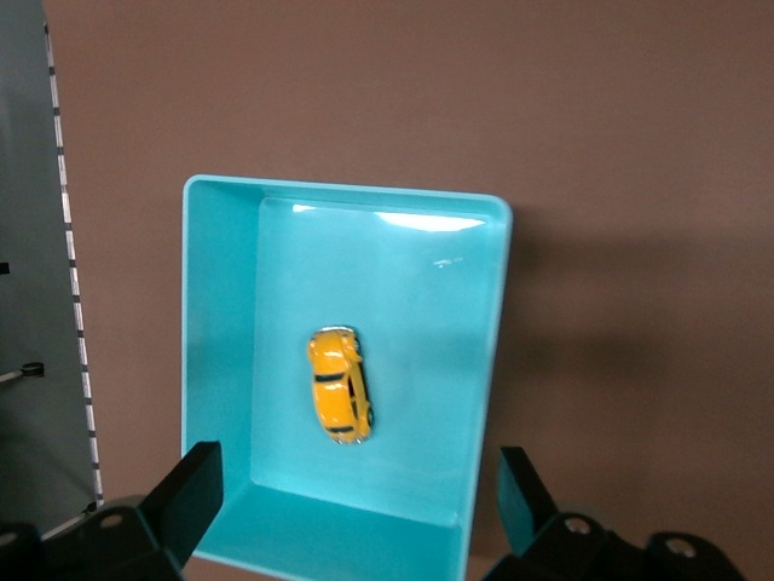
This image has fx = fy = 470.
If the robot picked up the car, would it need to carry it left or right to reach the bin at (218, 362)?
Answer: left
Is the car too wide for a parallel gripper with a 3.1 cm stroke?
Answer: yes
